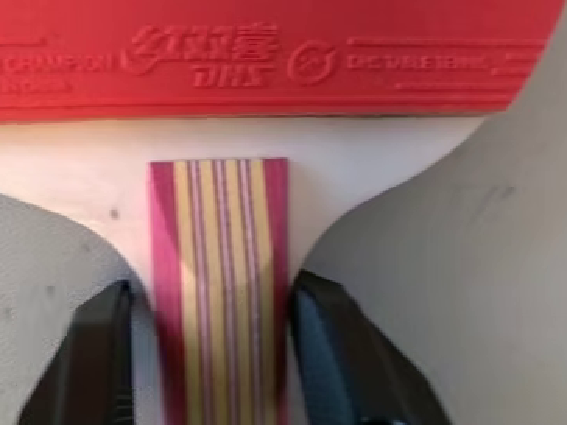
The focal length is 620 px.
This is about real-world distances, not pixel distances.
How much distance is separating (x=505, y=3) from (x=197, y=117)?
0.05 meters

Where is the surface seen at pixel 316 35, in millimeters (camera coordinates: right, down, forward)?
(5, -28, 102)

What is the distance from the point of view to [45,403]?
3.32 inches

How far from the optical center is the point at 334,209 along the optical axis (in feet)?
0.39

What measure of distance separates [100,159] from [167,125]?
13 mm

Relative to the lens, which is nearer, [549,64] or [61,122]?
[61,122]

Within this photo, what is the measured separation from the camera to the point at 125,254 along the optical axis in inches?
4.32

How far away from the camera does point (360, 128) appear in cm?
11.4

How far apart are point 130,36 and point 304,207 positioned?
1.70 inches

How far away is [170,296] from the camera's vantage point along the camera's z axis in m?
0.11

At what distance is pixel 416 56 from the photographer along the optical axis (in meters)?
0.11

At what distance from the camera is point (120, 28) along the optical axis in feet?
0.32

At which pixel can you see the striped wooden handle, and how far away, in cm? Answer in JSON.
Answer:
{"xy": [217, 293], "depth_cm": 11.1}

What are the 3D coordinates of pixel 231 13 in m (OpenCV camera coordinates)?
(-0.008, -0.031, 0.098)

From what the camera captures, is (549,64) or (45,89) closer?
(45,89)

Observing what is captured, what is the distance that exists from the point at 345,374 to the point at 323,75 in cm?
4.9

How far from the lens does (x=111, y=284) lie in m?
0.12
